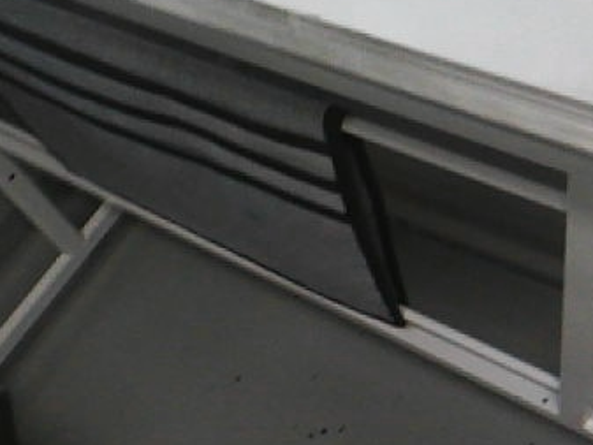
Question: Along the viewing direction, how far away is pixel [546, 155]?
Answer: It's roughly 338 millimeters from the lens.

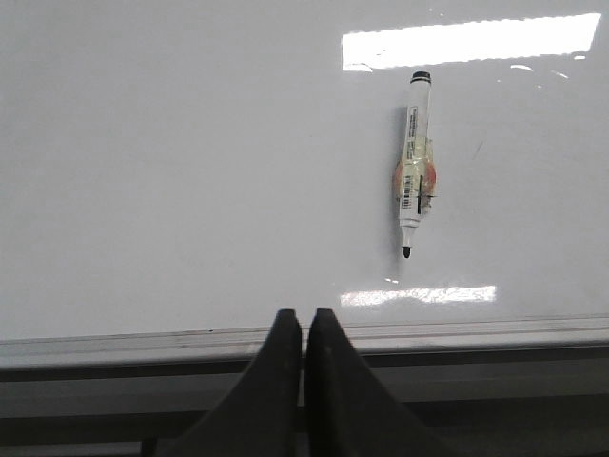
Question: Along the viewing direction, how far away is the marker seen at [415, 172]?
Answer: It's roughly 334 millimeters from the lens.

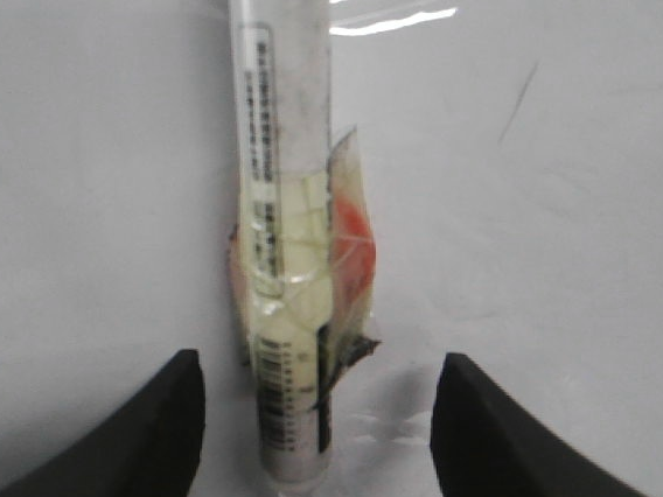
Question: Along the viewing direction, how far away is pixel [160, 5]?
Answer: It's roughly 105 millimeters from the lens.

